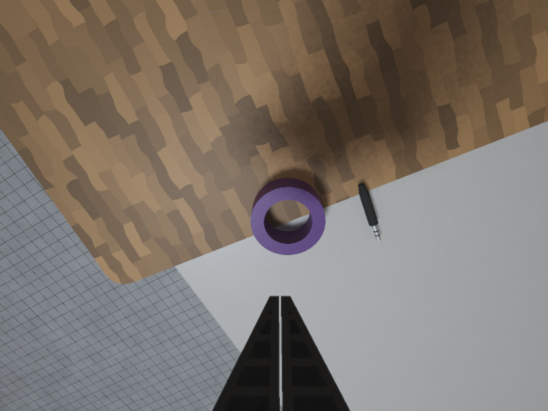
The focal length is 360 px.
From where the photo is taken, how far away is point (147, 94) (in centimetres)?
22.2

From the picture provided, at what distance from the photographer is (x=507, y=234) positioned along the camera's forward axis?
0.258 meters

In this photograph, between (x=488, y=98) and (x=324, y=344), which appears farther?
(x=324, y=344)

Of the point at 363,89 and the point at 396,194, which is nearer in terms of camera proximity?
the point at 363,89

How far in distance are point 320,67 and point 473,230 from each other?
0.526 ft

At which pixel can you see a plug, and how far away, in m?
(369, 209), 0.243 m

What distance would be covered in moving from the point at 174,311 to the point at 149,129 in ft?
2.950

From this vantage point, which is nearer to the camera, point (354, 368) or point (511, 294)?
point (511, 294)

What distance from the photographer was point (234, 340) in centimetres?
29.7

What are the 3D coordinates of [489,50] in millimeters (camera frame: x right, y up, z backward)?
(128, 92, -212)

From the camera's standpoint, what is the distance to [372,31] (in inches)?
8.18

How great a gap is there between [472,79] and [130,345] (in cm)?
114.2

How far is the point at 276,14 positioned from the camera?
0.205m

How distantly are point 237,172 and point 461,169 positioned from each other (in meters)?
0.151

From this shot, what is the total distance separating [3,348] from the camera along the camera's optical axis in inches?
42.81

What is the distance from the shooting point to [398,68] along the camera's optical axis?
215 mm

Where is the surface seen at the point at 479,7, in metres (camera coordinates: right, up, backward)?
(0.117, 0.113, -0.203)

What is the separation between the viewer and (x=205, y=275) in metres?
0.273
